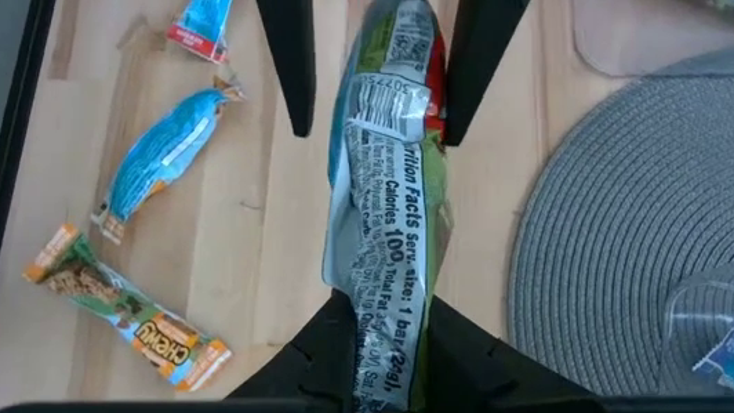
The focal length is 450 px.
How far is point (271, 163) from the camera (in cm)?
31.4
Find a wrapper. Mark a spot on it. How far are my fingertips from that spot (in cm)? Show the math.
Where the fingertips would meet: at (390, 309), depth ≈ 10.9 cm
Wrapper: at (188, 354), depth ≈ 27.5 cm
Ahead = object depth - fingertip depth = 27.5 - 10.9 = 16.6 cm
Right of the fingertips ≈ -10.8 cm
Down from the fingertips ≈ 5.6 cm
Straight-line distance = sqrt(ahead^2 + right^2 + down^2) = sqrt(16.6^2 + (-10.8)^2 + 5.6^2) = 20.6 cm
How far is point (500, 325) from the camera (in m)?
0.280
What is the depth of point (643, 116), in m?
0.299
